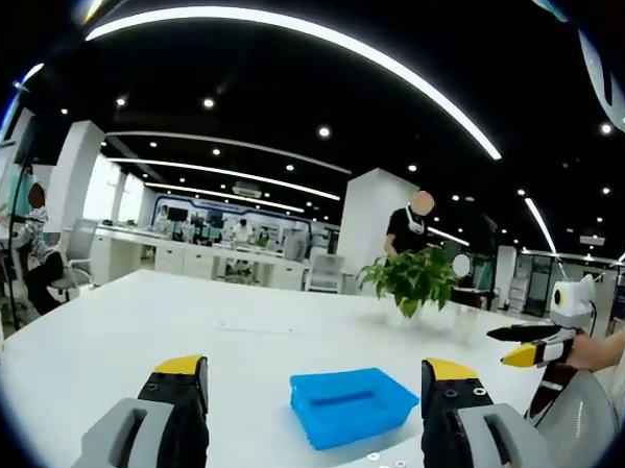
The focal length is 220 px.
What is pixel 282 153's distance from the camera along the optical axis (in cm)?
371.3

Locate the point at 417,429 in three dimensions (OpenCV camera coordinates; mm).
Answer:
(161, 294, 204)

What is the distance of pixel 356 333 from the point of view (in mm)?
656

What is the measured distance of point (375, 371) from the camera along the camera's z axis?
32.4 cm

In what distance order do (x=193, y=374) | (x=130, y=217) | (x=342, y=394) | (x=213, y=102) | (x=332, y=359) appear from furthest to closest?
1. (x=130, y=217)
2. (x=213, y=102)
3. (x=332, y=359)
4. (x=342, y=394)
5. (x=193, y=374)

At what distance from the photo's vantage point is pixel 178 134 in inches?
121.55

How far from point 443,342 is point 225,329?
27.97 inches

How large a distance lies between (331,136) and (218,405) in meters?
3.33

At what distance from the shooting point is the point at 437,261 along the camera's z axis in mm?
725

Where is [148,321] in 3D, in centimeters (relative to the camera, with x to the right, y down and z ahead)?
(-41.6, 20.8, 40.8)

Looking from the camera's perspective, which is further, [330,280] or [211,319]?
[330,280]

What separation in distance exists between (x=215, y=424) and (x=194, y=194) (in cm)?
596.3

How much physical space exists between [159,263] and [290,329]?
2.39 m

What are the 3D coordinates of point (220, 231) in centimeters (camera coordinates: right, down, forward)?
(-228.3, -8.2, 515.0)

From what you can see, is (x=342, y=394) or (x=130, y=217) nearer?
(x=342, y=394)

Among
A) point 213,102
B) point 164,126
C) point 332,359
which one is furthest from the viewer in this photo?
point 164,126

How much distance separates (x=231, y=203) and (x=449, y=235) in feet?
17.48

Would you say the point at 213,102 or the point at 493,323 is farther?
the point at 213,102

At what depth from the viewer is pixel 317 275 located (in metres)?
2.95

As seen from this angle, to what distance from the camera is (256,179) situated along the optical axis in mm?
5157

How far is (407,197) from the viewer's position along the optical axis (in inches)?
135.05

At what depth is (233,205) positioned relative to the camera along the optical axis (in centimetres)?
532.8

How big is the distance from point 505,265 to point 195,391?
581.0cm
